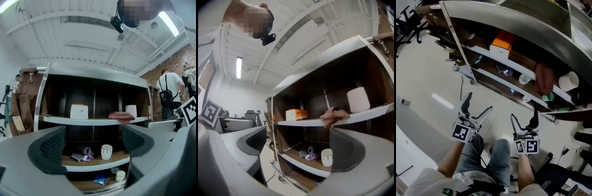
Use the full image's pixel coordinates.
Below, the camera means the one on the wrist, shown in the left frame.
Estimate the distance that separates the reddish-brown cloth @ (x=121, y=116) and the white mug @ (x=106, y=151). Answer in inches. 9.8 inches.
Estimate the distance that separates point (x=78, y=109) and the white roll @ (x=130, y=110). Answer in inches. 13.9 inches.
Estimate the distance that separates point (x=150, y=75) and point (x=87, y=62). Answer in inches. 113.2 inches.
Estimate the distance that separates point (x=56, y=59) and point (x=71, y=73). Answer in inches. 115.7 inches.
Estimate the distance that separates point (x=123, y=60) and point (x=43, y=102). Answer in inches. 119.5 inches.
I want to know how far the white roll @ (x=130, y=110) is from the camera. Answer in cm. 41.1 centimetres.
